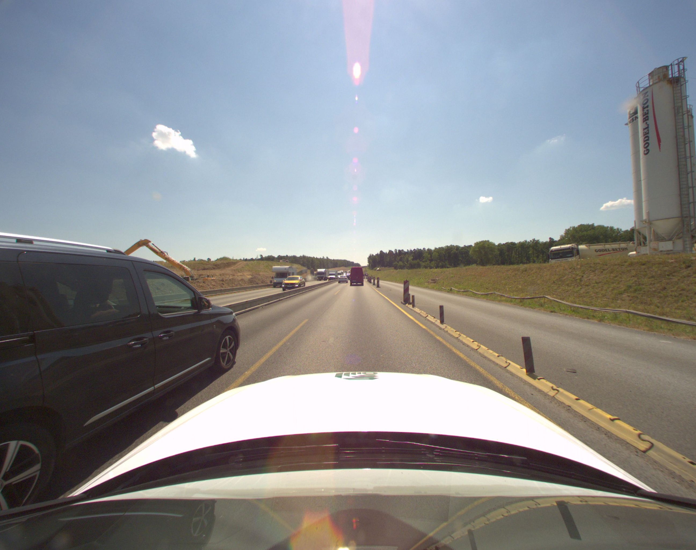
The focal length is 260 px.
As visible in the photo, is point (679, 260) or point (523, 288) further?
point (523, 288)

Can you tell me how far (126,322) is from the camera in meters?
2.55

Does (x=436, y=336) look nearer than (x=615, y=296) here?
Yes

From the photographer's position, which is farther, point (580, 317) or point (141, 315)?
point (580, 317)

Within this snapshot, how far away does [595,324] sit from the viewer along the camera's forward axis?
774cm

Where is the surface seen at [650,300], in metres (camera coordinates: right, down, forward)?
(11.72, 1.07, 10.25)

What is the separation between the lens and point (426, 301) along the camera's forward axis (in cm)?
1483

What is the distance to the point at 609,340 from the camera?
5843 millimetres

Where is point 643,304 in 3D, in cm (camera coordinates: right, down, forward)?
(1159, 122, 1038)

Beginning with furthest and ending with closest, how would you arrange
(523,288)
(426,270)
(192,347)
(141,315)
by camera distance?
(426,270) → (523,288) → (192,347) → (141,315)

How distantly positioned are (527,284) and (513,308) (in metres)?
8.67

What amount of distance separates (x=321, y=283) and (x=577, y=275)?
26314 millimetres

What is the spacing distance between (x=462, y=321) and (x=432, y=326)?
1.34 meters

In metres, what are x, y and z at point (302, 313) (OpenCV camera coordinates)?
(-2.06, 1.62, 10.75)

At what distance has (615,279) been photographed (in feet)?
41.9

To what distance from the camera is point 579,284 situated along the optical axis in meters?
14.4

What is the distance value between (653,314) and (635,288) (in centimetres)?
303

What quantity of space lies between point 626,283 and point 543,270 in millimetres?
6975

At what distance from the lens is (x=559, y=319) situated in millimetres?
8613

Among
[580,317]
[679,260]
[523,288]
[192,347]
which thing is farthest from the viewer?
[523,288]

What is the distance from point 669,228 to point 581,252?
944 cm

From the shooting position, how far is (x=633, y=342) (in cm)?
566

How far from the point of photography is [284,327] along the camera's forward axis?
7.64m
